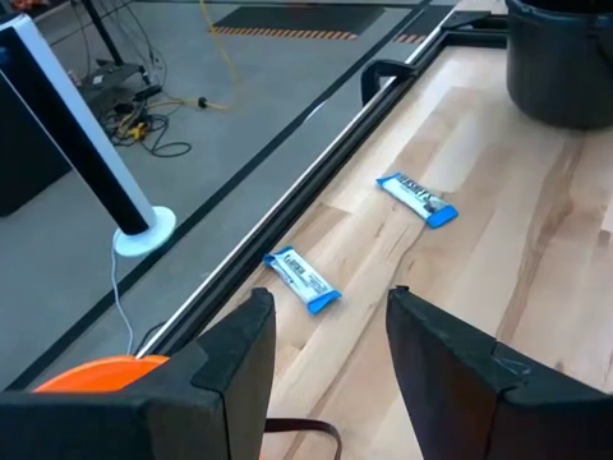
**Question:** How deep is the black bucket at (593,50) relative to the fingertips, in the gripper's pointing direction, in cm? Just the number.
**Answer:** 32.3

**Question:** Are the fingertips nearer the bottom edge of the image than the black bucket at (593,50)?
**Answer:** Yes.

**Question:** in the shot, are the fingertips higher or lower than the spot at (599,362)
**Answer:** Higher.

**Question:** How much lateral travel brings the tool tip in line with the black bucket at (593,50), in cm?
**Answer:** right: 26.8

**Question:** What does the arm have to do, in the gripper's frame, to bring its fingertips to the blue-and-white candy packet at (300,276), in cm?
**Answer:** left: 0.6, then down: 11.9, then forward: 26.4

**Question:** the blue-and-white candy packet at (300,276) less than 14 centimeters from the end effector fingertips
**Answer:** No.

